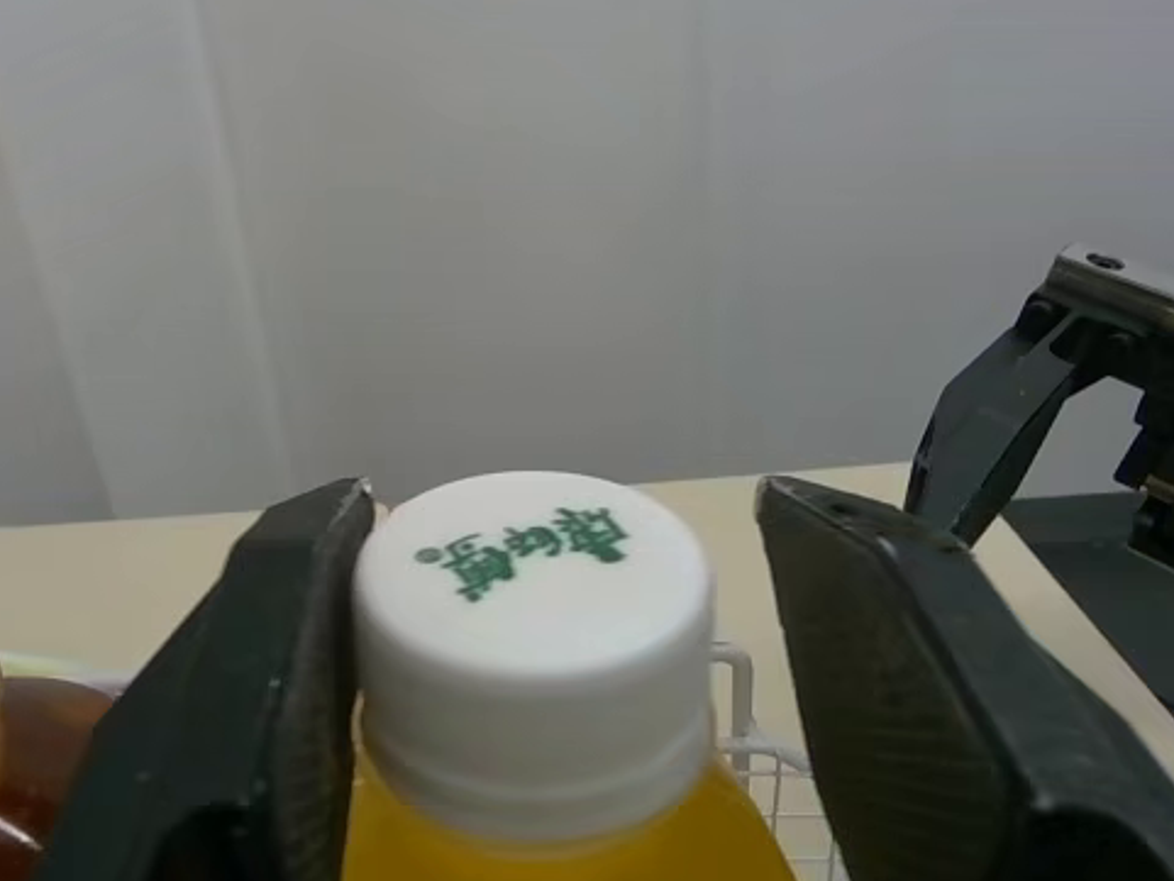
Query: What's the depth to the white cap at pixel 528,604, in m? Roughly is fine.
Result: 0.08
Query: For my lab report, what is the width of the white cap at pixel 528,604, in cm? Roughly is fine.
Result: 3
